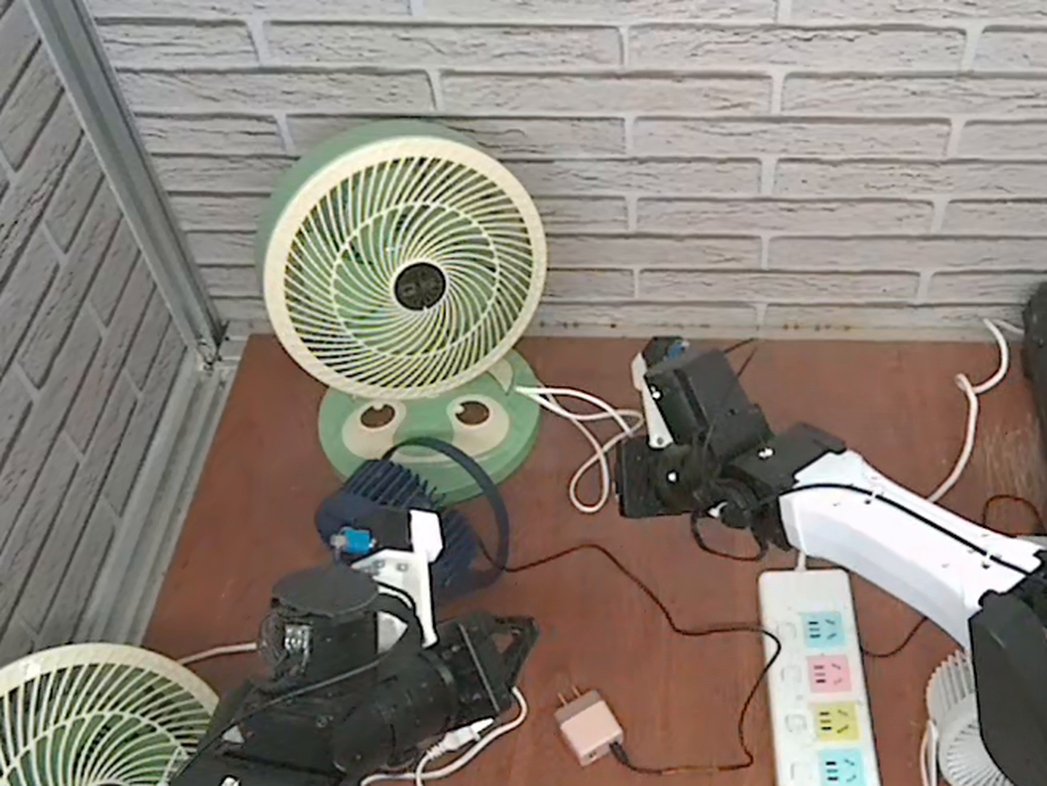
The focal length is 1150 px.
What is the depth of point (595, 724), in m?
0.926
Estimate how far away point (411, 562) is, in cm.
72.7
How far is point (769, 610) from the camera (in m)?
0.986
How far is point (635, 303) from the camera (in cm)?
123.8
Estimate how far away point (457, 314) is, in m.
0.971
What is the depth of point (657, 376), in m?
0.834
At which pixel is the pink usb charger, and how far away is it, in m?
(587, 721), 0.927 m
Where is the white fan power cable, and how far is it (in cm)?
(579, 478), 110.7 cm
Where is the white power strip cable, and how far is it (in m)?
(984, 389), 1.182 m
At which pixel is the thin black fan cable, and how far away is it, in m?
(556, 557), 1.014 m
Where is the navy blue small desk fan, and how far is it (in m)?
(376, 498), 0.936 m
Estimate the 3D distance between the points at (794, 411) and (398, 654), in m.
0.578
